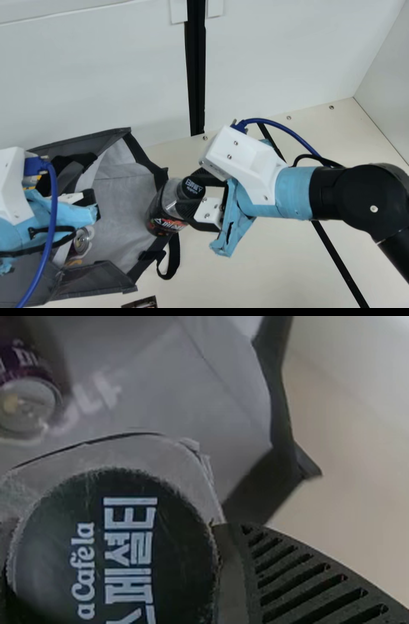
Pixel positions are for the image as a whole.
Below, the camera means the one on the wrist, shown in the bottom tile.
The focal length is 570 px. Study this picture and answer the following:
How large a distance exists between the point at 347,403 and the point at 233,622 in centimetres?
45.5

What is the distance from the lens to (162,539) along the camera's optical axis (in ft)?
0.32

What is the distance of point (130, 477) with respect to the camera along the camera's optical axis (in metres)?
0.10

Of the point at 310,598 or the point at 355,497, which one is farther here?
the point at 355,497

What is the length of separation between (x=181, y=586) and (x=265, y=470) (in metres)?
0.19

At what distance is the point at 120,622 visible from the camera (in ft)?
0.32

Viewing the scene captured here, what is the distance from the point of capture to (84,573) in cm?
9.6

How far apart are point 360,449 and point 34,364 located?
273 mm

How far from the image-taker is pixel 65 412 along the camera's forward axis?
433mm

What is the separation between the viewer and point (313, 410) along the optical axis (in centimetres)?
51.0

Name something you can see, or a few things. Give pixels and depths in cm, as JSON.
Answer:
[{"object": "can", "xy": [2, 362], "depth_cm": 41.5}, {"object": "black cap", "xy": [112, 573], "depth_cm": 9.6}]

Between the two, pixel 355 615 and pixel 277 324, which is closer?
pixel 355 615

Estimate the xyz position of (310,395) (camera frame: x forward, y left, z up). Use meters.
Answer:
(0.519, -0.093, 0.065)

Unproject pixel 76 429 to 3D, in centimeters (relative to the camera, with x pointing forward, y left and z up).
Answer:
(42.8, 9.7, 3.1)

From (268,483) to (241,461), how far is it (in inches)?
1.09

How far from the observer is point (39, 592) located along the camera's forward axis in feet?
0.31

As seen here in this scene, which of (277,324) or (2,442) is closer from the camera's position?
(277,324)

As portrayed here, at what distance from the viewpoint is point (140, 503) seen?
0.318 feet
